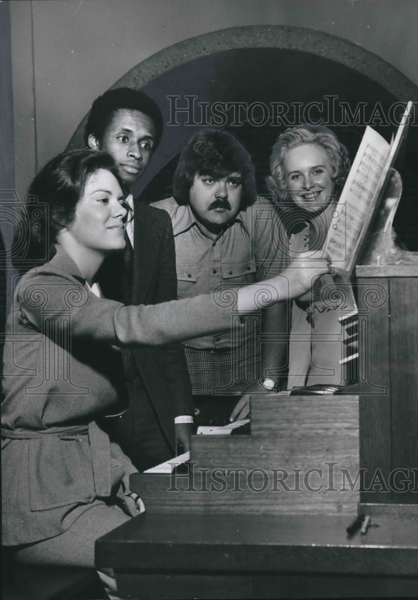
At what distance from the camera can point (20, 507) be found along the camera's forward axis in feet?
8.27

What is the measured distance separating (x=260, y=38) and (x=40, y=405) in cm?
171

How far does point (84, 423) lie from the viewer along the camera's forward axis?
264cm

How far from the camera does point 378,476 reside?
1.94 metres

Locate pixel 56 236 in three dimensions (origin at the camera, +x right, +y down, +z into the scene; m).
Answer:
(-0.58, -0.25, 2.74)

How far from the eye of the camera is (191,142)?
2887mm

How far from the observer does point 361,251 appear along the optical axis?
78.6 inches

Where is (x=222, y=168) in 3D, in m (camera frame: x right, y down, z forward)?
(0.06, -0.53, 2.89)

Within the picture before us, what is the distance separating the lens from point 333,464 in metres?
1.96

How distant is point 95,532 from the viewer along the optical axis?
244 centimetres

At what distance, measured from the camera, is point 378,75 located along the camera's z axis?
9.60 ft

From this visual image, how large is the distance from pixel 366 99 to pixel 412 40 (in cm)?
29

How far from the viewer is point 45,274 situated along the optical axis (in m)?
2.69

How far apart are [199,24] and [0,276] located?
4.26ft

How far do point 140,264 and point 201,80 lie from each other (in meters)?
0.80

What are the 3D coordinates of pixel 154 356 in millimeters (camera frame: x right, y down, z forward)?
(-217, 226, 2846)

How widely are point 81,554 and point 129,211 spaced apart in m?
1.30

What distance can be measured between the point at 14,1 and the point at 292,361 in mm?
1843
